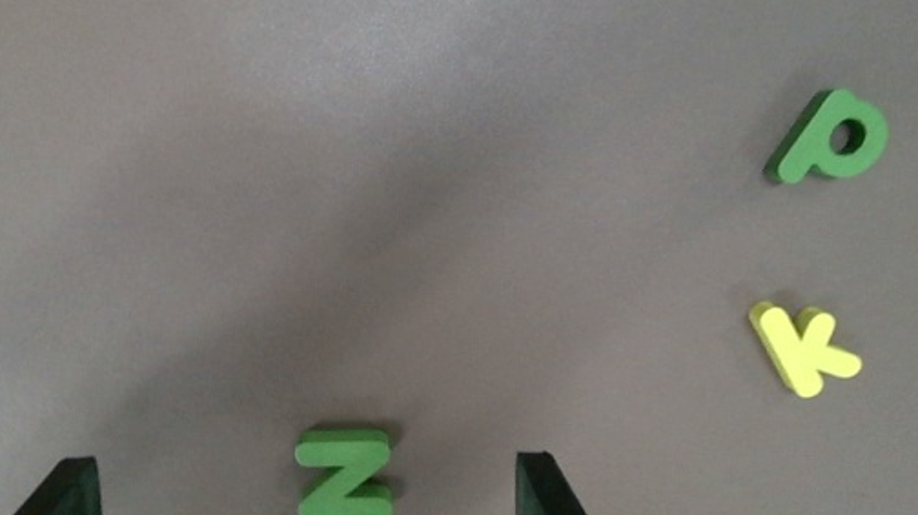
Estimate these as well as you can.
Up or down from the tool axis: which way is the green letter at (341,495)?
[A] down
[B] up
[A] down
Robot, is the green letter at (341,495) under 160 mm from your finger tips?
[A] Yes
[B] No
[A] Yes
